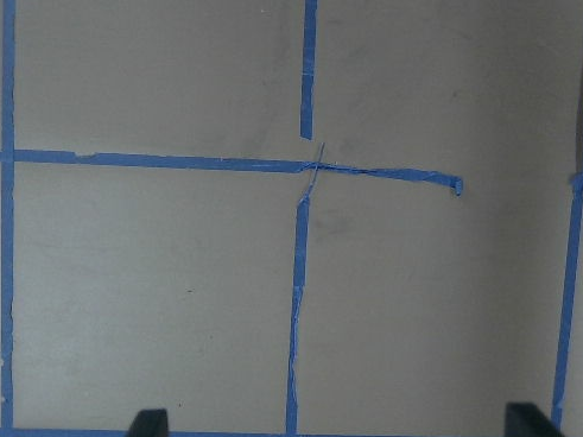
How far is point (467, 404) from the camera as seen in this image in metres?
0.495

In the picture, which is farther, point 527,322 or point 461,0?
point 527,322

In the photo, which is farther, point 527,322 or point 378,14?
point 527,322

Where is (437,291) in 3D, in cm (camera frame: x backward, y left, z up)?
(-48.3, -12.8, -6.4)

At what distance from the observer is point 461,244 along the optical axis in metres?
0.480

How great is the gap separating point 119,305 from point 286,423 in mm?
180

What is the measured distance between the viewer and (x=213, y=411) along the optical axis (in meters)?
0.485

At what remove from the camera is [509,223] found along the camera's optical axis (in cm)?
48.0

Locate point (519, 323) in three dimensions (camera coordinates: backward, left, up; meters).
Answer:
(-0.490, -0.203, -0.093)

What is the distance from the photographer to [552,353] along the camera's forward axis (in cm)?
49.4

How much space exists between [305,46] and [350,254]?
0.586ft

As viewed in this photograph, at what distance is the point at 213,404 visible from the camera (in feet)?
1.589

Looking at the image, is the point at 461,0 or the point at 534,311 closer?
the point at 461,0

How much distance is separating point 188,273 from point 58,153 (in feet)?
0.478

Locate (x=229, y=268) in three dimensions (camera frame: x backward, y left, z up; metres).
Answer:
(-0.473, 0.053, -0.043)

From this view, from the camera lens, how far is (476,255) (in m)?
0.481

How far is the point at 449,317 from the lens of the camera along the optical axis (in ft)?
1.594

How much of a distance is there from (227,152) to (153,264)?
114 millimetres

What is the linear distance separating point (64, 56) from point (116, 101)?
0.054 m

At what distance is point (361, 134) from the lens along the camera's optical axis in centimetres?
46.6

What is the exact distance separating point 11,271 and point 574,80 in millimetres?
504
